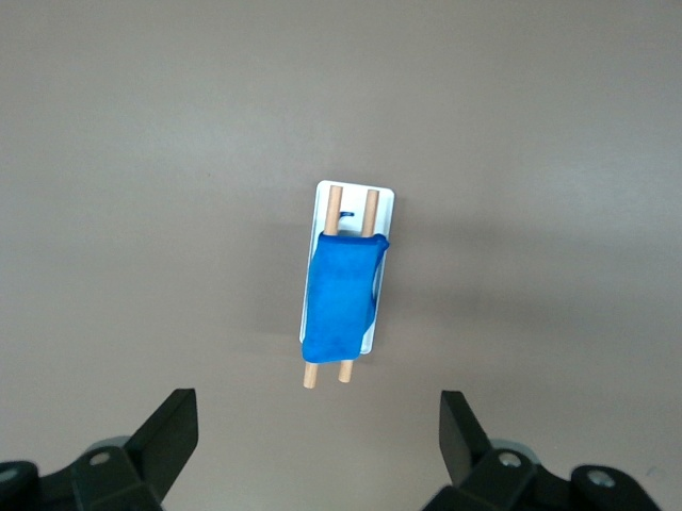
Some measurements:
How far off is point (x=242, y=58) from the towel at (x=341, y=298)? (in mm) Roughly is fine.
The towel at (x=341, y=298) and point (x=242, y=58) sit about 360 mm from each other.
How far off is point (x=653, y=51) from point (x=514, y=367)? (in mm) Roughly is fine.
Point (x=514, y=367) and point (x=653, y=51) sit about 463 mm from each other.
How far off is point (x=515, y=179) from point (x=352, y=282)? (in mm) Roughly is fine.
Point (x=352, y=282) and point (x=515, y=179) sit about 280 mm from each other.
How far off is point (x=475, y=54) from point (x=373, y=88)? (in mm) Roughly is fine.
Point (x=373, y=88) and point (x=475, y=54) sit about 142 mm from each other.
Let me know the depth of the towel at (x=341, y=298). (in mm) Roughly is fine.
Measured from the camera, the towel at (x=341, y=298) is 476 mm away.
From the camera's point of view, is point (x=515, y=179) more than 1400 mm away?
no
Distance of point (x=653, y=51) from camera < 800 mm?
yes
